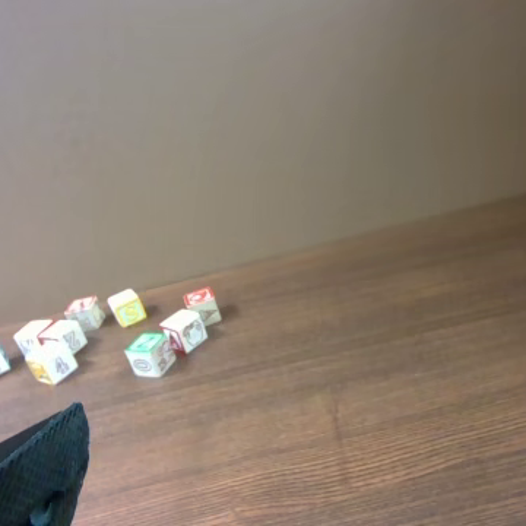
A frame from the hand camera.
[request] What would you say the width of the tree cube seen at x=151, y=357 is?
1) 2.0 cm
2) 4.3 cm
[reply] 2
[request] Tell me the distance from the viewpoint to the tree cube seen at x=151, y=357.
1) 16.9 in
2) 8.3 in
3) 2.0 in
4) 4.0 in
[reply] 1
